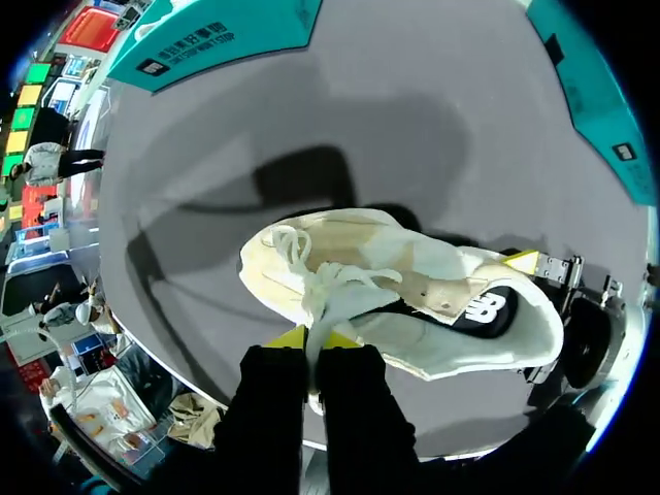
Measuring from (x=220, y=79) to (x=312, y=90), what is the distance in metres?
0.16

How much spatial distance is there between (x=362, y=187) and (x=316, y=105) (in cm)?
10.6

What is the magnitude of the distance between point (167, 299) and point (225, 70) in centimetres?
39.3

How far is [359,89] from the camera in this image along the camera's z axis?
0.617ft

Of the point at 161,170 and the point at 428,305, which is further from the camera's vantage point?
the point at 161,170

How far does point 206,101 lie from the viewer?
237mm

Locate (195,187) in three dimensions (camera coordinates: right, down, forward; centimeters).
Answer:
(-17.6, -8.3, 25.8)

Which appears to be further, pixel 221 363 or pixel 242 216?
pixel 221 363

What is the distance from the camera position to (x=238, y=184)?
9.41 inches

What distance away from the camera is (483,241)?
0.589 ft

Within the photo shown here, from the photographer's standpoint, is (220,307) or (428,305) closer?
(428,305)

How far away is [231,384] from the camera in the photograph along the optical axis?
0.992ft

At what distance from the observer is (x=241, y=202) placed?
0.24m

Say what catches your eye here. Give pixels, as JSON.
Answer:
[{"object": "shoe tongue", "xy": [331, 303]}]

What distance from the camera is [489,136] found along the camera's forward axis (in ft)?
0.52

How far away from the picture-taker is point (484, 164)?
0.17 meters

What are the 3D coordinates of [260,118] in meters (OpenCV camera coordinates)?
(-0.075, -0.154, 0.220)

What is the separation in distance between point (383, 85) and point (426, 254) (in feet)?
0.59
